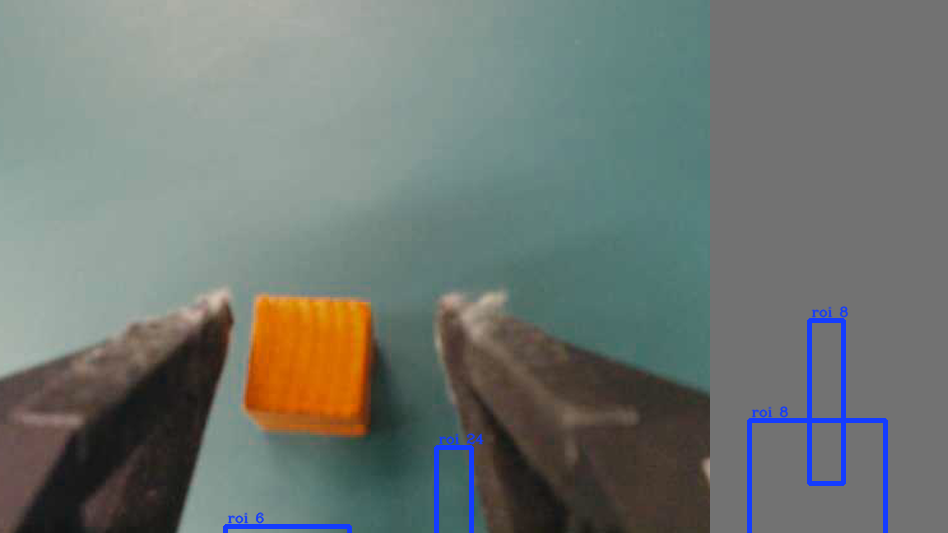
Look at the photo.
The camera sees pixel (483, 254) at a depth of 17.8 centimetres.
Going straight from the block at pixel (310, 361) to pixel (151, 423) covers 3.5 centimetres.
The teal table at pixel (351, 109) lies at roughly 19.2 centimetres from the camera.
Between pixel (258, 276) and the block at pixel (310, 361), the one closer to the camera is the block at pixel (310, 361).
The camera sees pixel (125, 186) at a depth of 18.5 centimetres.
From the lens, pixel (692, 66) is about 19.3 centimetres away.
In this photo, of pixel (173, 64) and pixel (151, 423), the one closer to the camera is pixel (151, 423).
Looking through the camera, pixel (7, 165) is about 18.8 centimetres away.
